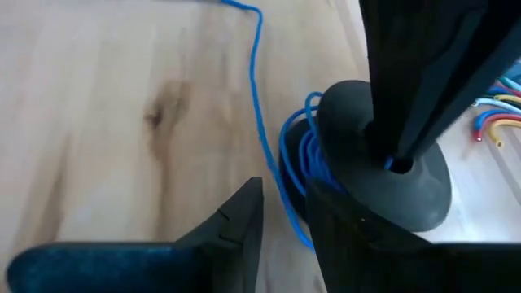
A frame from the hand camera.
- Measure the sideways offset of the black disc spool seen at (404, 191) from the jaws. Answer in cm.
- For the fingers to line up with the black disc spool seen at (404, 191), the hand should shift 4.3 cm right.
